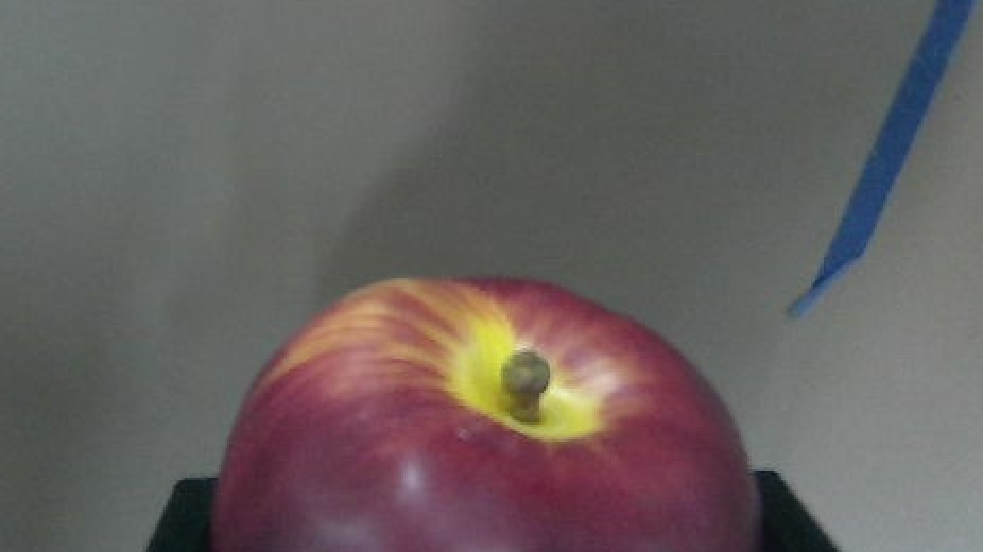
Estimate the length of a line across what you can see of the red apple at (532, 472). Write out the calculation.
True size ≈ 7.3 cm
Endpoints: (221, 472), (750, 472)
Apparent size = 750 - 221 = 529 px
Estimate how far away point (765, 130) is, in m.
0.22
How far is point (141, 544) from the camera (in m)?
0.20
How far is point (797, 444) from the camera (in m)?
0.24
